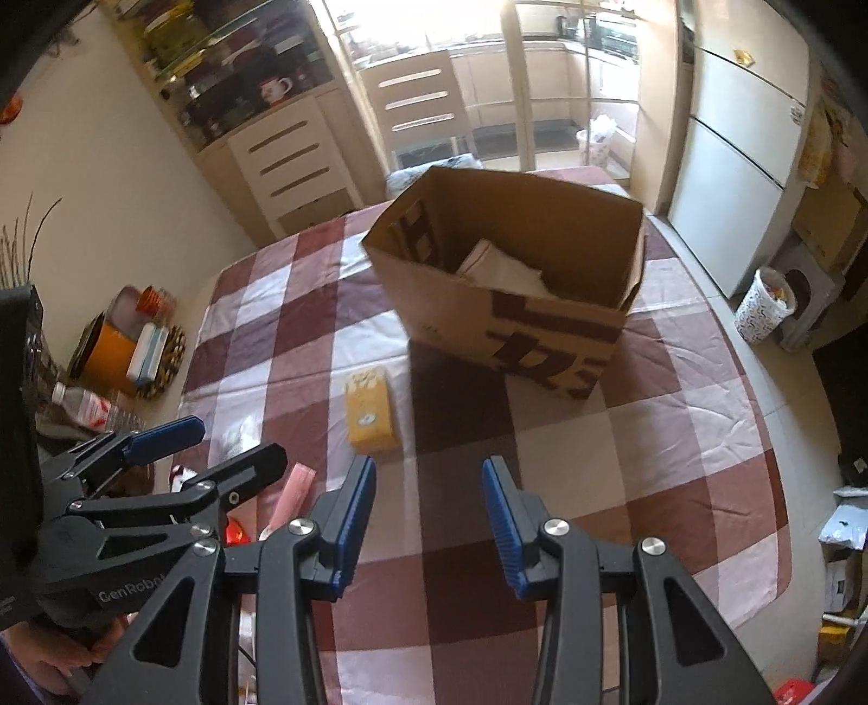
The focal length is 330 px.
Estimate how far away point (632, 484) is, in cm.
28.0
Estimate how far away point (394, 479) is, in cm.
34.4
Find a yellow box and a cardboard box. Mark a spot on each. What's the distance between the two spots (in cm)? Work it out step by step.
Yellow box: pixel (369, 407), depth ≈ 33.8 cm
Cardboard box: pixel (580, 234), depth ≈ 29.7 cm
Difference across the image ≈ 28.2 cm
Depth difference = 33.8 - 29.7 = 4.1 cm
Total distance = sqrt(difference across the image^2 + depth difference^2) = sqrt(28.2^2 + 4.1^2) = 28.5 cm
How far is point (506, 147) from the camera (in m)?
1.547
